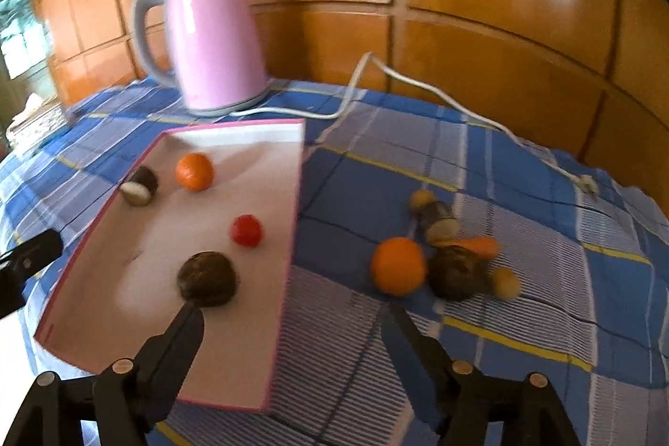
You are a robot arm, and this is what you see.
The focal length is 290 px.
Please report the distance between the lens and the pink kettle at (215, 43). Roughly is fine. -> 34 centimetres
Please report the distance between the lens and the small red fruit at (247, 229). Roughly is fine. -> 21 centimetres
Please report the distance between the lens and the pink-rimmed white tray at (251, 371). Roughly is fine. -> 16 centimetres
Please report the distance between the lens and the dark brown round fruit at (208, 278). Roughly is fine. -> 18 centimetres
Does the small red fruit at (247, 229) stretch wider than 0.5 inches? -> Yes
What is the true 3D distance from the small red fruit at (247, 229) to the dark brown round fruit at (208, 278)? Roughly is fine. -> 5 centimetres
